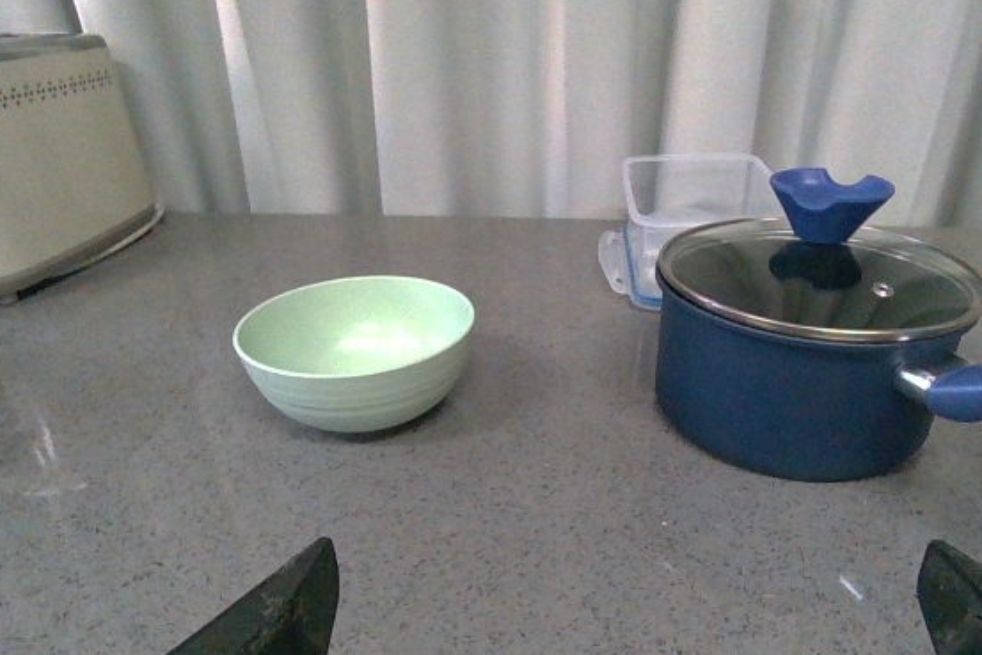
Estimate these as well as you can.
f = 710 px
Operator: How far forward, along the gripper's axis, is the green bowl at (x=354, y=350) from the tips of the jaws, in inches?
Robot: 13.4 inches more.
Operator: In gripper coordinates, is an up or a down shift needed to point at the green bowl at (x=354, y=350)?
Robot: In the end effector's frame, pointing straight at the green bowl at (x=354, y=350) requires the gripper to move down.
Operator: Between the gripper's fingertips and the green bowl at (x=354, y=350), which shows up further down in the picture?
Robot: In the picture, the gripper's fingertips appear further down.
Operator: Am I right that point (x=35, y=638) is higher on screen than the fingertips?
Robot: No.
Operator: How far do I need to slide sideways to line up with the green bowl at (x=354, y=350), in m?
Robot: For the green bowl at (x=354, y=350): 0.141 metres to the left.
